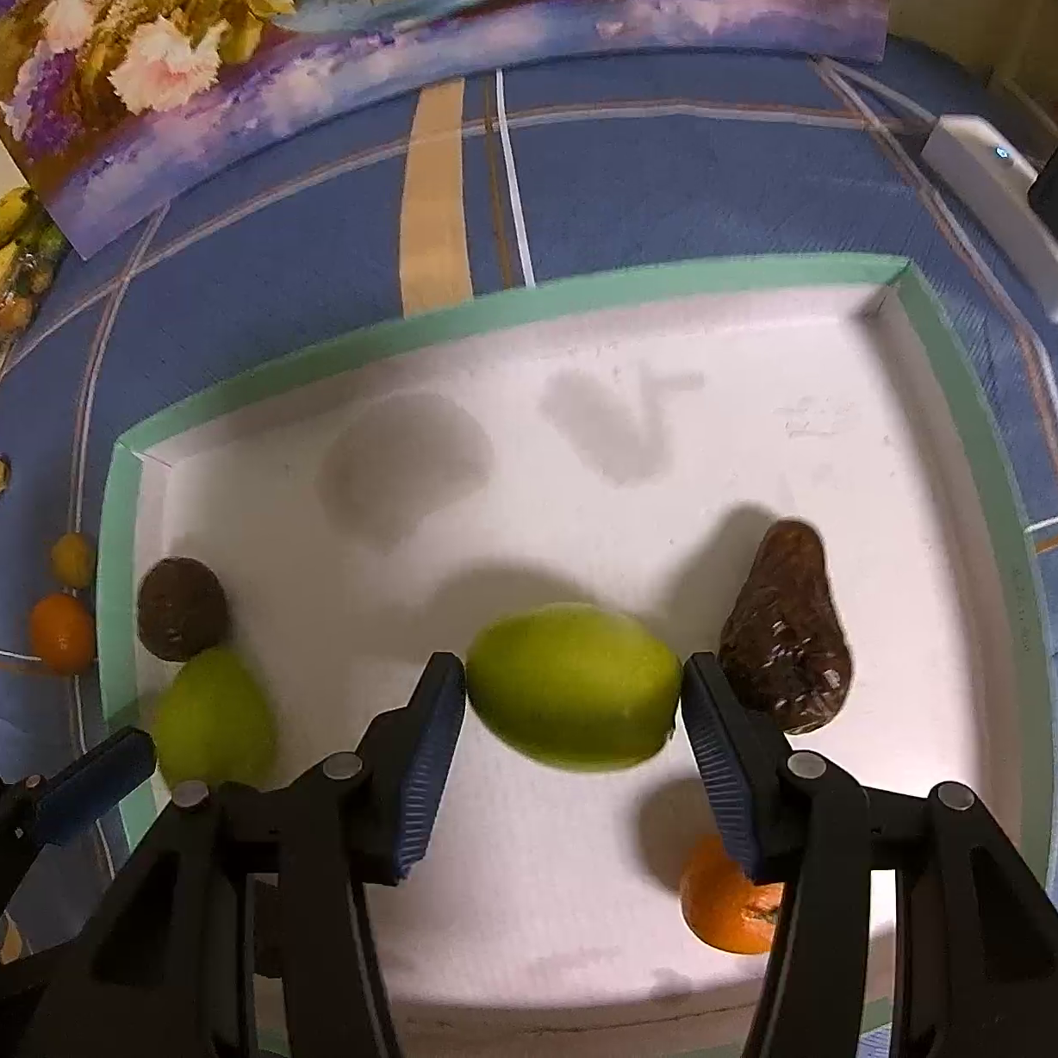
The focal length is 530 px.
<question>If every pixel's y were replaced by height minus y, which side would the small orange at [726, 911] land on, left or right?</question>
<answer>right</answer>
<question>If I flick the small orange at [726, 911] sideways toward whichever left-or-right border of the image is closest, does it go right or left?</question>
<answer>right</answer>
